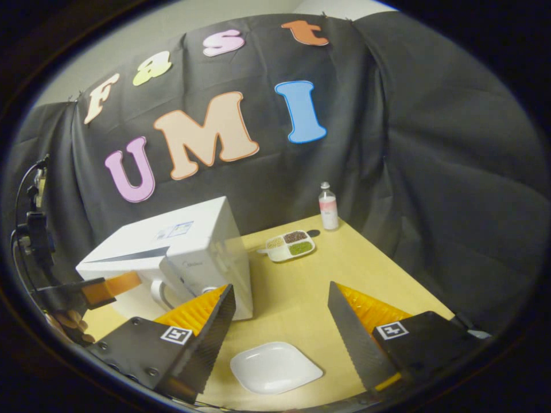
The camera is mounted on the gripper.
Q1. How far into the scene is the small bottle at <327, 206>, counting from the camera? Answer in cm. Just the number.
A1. 60.5

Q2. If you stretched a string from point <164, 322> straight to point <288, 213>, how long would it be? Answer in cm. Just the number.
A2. 70.6

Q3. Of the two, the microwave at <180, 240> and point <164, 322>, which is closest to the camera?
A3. point <164, 322>

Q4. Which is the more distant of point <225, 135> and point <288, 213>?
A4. point <288, 213>

